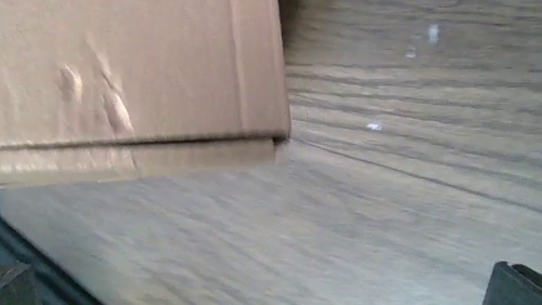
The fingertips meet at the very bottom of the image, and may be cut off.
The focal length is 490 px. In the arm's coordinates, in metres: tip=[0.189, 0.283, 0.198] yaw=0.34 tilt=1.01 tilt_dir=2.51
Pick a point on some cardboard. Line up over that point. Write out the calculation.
Cardboard: pixel (115, 34)
Spot straight below the gripper: (526, 292)
Gap right in the picture ≈ -0.045 m
Gap up in the picture ≈ 0.069 m
Picture right, in the arm's axes = (cos(yaw), sin(yaw)) = (cos(0.34), sin(0.34)) = (0.943, 0.333)
Picture up, in the arm's axes = (-sin(yaw), cos(yaw)) = (-0.333, 0.943)
Move = gap right × picture right + gap up × picture up = -0.045 × (0.943, 0.333) + 0.069 × (-0.333, 0.943) = (-0.065, 0.050) m
Goal = tip + move = (0.189, 0.283) + (-0.065, 0.050) = (0.124, 0.333) m
Length of the move = √((-0.065)² + 0.050²) = 0.082 m
Lined up before the move (within 0.02 m)? 0.082 ≥ 0.02, so no
